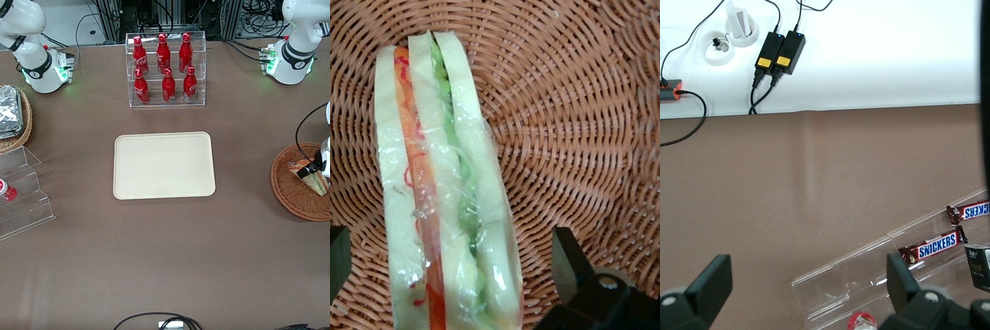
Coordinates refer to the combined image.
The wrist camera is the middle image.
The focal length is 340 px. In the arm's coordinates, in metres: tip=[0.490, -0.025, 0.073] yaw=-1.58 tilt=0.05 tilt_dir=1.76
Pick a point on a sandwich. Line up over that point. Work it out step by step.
Sandwich: at (446, 197)
Where the gripper would land: (453, 232)
Error right in the picture: about 0.001 m
Error up in the picture: about 0.027 m
Picture right, in the arm's axes = (cos(yaw), sin(yaw)) = (cos(-1.58), sin(-1.58)) = (-0.009, -1.000)
Picture up, in the arm's axes = (-sin(yaw), cos(yaw)) = (1.000, -0.009)
Move = error right * picture right + error up * picture up = 0.001 * (-0.009, -1.000) + 0.027 * (1.000, -0.009) = (0.027, -0.001) m
Target = tip + move = (0.490, -0.025) + (0.027, -0.001) = (0.517, -0.026) m
Distance to move = sqrt(0.027^2 + (-0.001)^2) = 0.027 m
Lined up already (within 0.02 m)? 0.027 >= 0.02, so no
